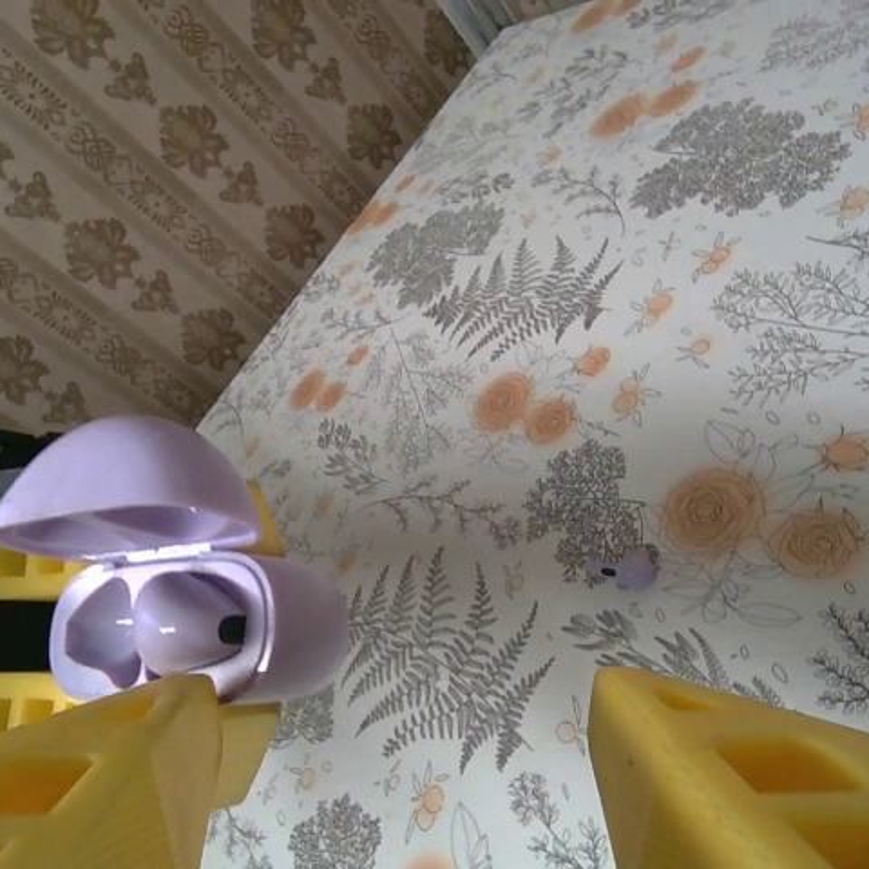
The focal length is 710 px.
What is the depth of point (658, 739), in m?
0.072
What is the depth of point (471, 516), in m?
0.373
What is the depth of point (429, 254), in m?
0.565
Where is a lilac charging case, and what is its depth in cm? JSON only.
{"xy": [134, 496], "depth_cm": 8.9}
